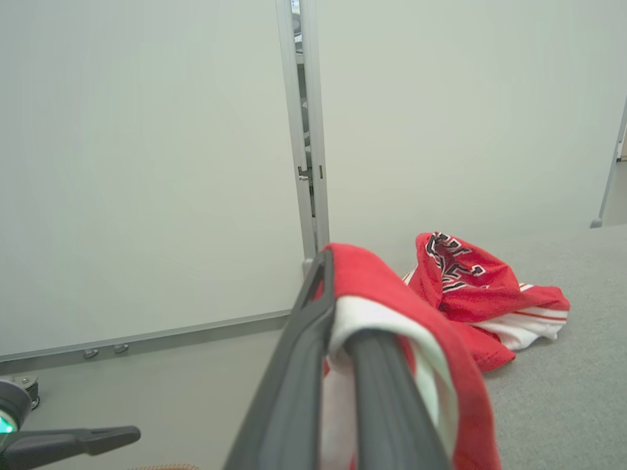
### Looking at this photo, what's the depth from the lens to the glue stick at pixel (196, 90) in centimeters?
No glue stick in view, so I can't say.

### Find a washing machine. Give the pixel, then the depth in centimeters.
No washing machine in view, so I can't say.

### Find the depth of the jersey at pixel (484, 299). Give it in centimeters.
Estimated at 34.7 centimeters.

